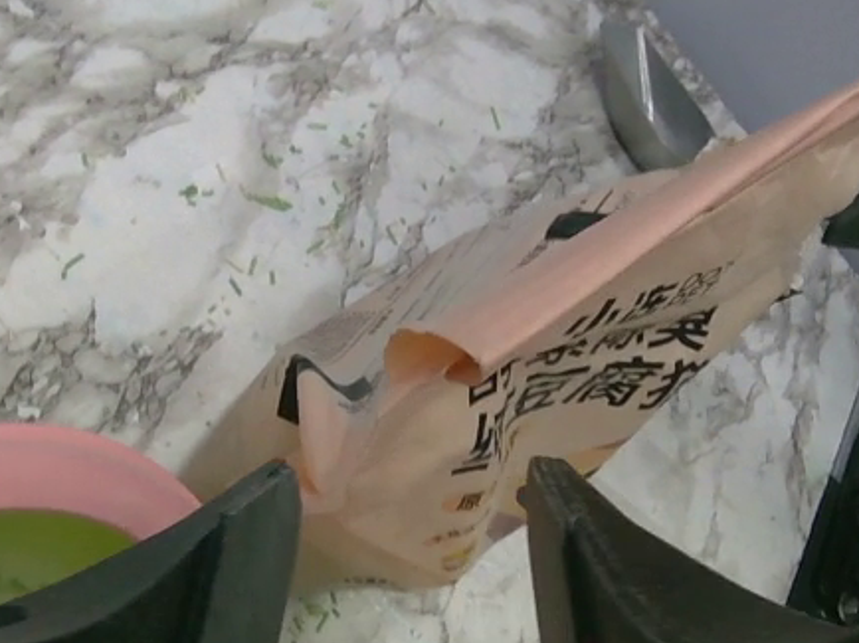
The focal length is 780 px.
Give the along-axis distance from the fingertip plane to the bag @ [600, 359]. 0.088 meters.
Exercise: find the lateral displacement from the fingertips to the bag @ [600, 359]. 0.058 meters right.
